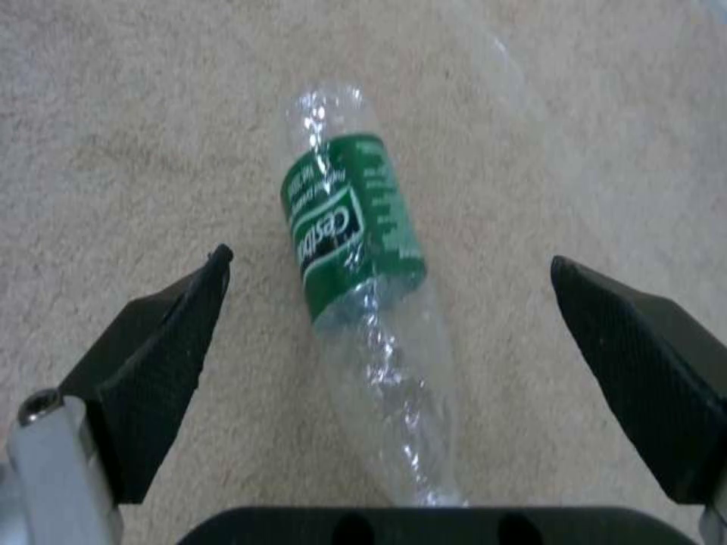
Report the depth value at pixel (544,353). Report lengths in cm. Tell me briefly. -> Pixel (544,353) sits 19.4 centimeters from the camera.
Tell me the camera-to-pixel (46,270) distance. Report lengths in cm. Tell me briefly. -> The camera sees pixel (46,270) at a depth of 14.2 centimeters.
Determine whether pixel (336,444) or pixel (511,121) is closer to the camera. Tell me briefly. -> Of the two, pixel (336,444) and pixel (511,121), the one nearest the camera is pixel (336,444).
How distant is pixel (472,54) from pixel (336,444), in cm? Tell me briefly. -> From pixel (336,444) to pixel (472,54) it is 21.7 centimeters.
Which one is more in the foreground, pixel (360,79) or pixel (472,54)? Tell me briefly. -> Of the two, pixel (360,79) and pixel (472,54), the one nearest the camera is pixel (360,79).
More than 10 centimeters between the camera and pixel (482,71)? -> yes
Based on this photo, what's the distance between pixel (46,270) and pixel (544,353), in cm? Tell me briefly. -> Going straight from pixel (46,270) to pixel (544,353) covers 22.5 centimeters.
